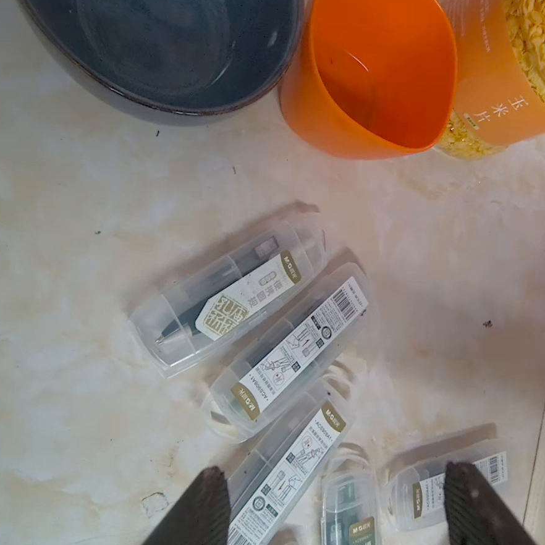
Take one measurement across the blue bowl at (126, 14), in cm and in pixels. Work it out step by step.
Real size ≈ 12.9 cm
Opposite edges: (26, 14), (302, 14)
Size in the image = 302 − 26 = 276 px
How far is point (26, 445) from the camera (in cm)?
21.2
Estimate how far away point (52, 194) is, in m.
0.224
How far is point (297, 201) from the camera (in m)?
0.300
